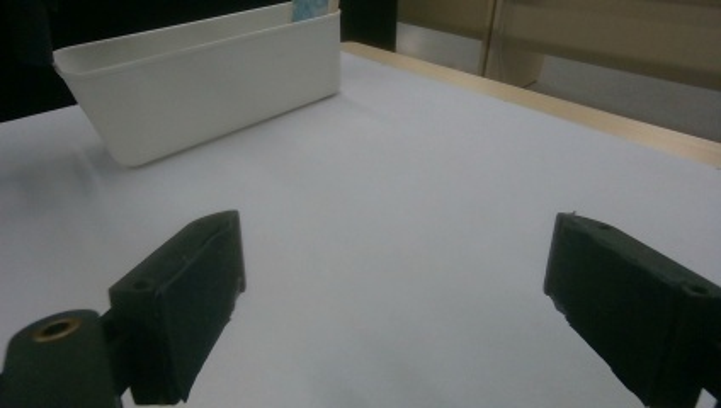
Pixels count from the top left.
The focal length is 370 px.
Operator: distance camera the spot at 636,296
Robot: 7cm
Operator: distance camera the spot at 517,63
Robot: 190cm
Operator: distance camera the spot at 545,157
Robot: 34cm
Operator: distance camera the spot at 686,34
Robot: 123cm
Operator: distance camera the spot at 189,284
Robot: 7cm
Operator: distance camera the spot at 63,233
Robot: 29cm
